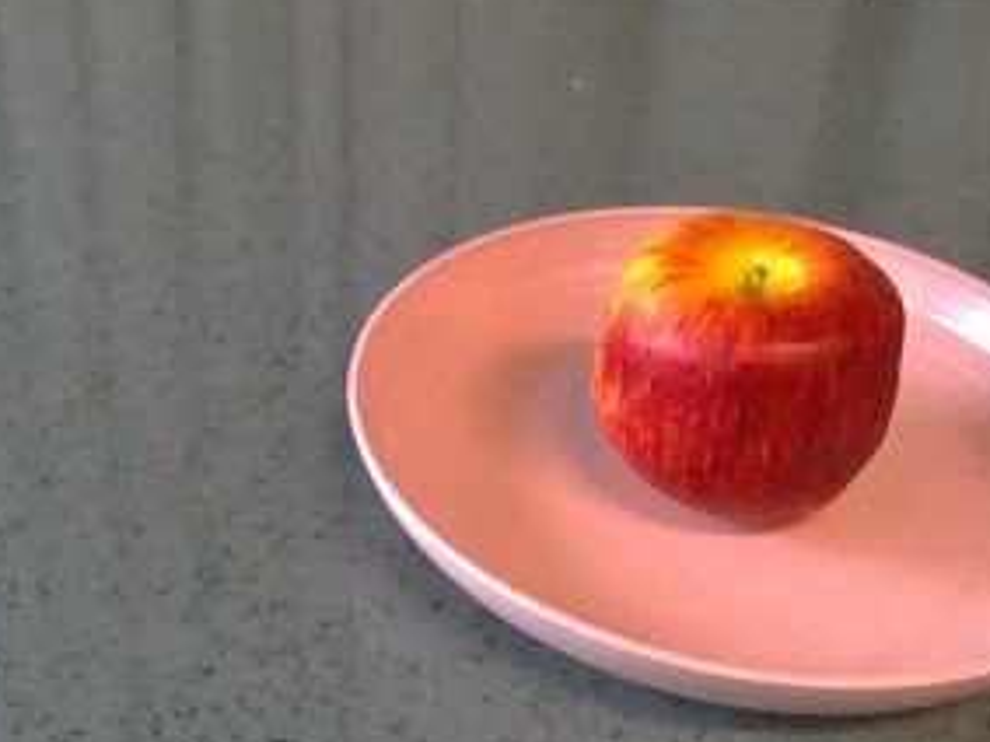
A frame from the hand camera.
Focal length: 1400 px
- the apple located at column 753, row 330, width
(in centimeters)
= 6.7
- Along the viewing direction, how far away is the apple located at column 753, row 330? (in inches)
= 11.9
